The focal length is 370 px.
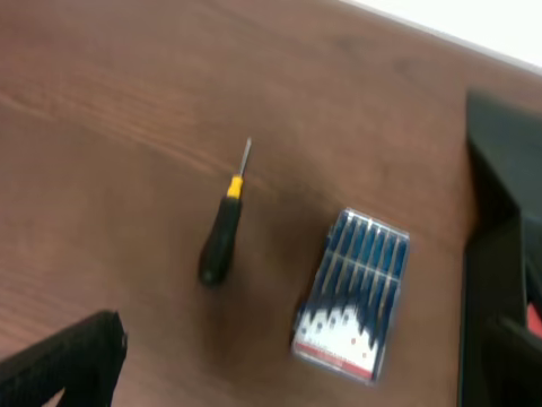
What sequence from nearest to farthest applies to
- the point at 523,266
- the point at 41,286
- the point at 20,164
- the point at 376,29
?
the point at 523,266 < the point at 41,286 < the point at 20,164 < the point at 376,29

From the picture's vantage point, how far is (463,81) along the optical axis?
46.7 centimetres

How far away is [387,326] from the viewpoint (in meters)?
0.296

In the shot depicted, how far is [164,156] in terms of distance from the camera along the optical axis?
0.353 m

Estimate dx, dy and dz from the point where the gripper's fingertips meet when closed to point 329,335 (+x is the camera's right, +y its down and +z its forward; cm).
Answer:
(3.9, 7.1, 19.4)

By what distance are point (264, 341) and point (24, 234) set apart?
205mm

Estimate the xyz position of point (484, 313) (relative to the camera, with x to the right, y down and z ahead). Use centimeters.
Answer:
(17.2, 8.9, 27.8)

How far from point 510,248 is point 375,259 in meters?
0.108

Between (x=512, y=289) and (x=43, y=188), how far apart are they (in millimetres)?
381

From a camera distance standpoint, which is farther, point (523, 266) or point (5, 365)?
point (523, 266)

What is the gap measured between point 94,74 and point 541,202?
444 mm

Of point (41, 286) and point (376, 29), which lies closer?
point (41, 286)

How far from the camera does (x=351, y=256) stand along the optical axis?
1.039 ft

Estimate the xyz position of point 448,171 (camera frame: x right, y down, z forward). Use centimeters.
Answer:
(19.7, -3.6, 38.9)

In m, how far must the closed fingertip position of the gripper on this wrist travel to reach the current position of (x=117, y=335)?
0.047

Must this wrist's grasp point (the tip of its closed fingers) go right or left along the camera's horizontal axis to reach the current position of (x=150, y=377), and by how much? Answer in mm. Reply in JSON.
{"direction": "left", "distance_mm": 91}

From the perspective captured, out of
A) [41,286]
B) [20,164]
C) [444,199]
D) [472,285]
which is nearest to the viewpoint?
[41,286]

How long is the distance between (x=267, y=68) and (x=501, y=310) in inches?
13.45

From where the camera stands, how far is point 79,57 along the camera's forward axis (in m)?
0.401

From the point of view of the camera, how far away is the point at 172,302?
0.289m

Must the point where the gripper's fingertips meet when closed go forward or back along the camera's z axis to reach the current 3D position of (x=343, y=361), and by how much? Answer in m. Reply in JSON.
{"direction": "forward", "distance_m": 0.185}

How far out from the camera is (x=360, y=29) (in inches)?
19.30

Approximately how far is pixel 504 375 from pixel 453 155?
369 mm

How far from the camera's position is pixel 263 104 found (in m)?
0.401

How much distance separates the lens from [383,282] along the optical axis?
0.308 m

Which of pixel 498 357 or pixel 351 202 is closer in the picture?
pixel 498 357

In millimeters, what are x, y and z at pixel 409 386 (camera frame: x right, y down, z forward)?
(109, 143, 277)
